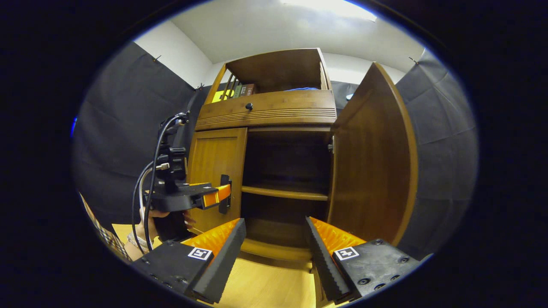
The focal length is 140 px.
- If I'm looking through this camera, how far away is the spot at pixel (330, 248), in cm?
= 7.6
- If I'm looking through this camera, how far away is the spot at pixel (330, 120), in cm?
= 35.4
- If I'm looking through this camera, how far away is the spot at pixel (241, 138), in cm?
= 43.3
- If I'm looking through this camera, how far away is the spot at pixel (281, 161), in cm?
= 75.7
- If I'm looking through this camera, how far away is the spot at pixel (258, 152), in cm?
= 80.0
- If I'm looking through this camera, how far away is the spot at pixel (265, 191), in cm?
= 39.3
